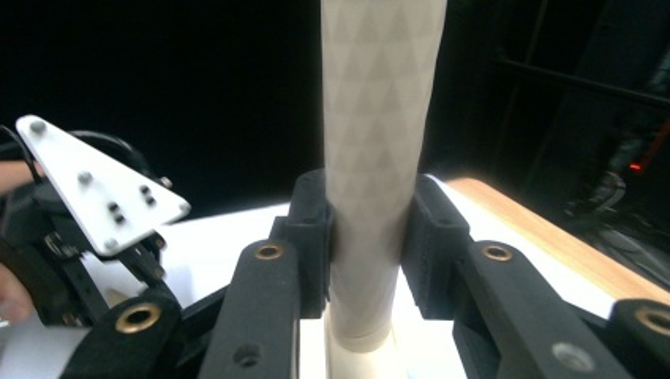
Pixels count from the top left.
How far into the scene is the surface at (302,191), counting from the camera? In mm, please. 93 millimetres
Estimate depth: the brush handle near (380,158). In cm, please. 7.6 centimetres
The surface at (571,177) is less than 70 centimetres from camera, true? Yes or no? No
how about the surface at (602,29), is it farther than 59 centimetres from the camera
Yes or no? Yes
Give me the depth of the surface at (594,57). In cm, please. 112.9 centimetres
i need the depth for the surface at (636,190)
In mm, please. 1560 millimetres
